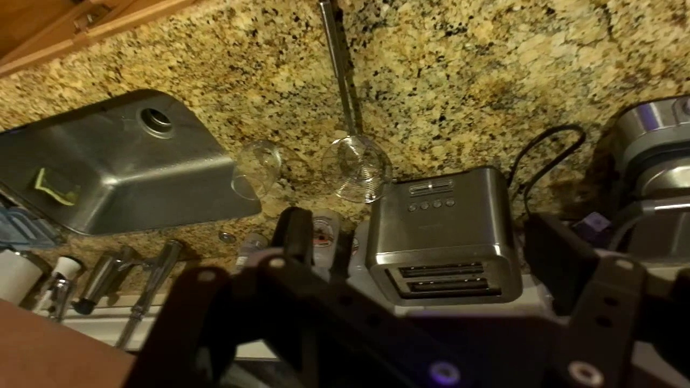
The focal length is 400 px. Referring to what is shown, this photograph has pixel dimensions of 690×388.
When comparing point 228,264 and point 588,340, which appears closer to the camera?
point 588,340

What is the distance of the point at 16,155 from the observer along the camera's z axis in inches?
46.18

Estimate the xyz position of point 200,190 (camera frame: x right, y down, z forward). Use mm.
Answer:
(-442, -13, 1189)

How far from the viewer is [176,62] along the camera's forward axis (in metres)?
0.706

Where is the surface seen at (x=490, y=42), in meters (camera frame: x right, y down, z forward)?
(0.210, -0.224, 0.583)

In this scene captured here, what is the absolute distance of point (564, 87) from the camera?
2.024 feet

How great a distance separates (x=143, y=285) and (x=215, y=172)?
1.402 feet

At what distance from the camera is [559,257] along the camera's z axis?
136 mm

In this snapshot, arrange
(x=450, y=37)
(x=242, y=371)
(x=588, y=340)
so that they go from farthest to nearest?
(x=242, y=371)
(x=450, y=37)
(x=588, y=340)

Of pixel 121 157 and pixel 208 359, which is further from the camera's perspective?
pixel 121 157

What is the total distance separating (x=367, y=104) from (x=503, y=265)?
35.8 cm

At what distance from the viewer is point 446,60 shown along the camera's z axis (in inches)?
24.08

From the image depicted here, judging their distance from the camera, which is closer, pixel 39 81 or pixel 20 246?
pixel 39 81

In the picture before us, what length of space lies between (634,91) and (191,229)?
3.450 ft

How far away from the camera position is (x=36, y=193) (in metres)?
1.197

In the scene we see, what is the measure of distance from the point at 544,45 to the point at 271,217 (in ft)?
2.308

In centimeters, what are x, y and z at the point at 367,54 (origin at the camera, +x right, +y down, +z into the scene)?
(3.1, -22.2, 62.6)

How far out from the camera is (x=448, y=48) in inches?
23.54

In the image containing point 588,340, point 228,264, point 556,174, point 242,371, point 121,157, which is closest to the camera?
point 588,340

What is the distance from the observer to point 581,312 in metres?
0.088

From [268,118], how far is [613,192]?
2.075 ft

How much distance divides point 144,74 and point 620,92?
809 mm

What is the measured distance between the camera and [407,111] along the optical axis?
0.694 metres
